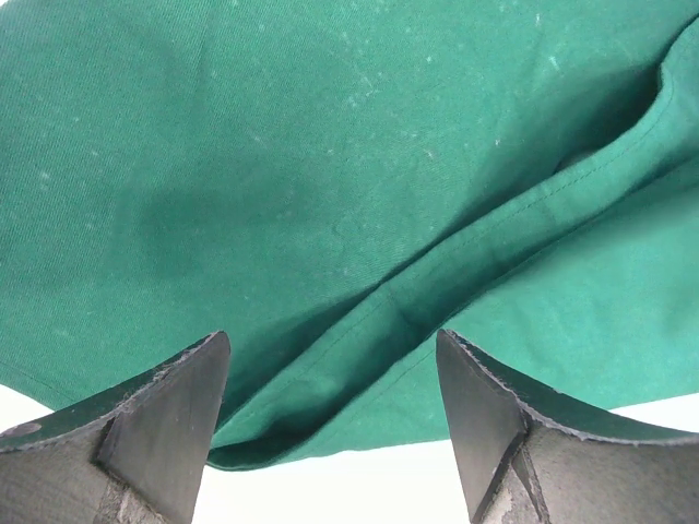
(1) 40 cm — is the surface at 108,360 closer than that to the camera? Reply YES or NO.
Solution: YES
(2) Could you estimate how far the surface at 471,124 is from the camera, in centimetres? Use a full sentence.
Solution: The surface at 471,124 has a depth from the camera of 20.0 cm.
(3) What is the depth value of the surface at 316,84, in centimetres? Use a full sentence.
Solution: As far as I can tell, the surface at 316,84 is 16.8 cm from the camera.
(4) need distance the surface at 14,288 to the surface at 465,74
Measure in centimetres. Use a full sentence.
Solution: The 3D distance between the surface at 14,288 and the surface at 465,74 comes to 20.4 cm.
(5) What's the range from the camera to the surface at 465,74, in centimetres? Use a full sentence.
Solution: The camera's distance to the surface at 465,74 comes out to 18.9 cm.
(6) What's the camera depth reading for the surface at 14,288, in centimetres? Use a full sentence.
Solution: The camera is separated from the surface at 14,288 by 16.0 cm.
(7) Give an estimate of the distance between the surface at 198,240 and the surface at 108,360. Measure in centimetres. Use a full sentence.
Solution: The distance of the surface at 198,240 from the surface at 108,360 is about 6.8 cm.
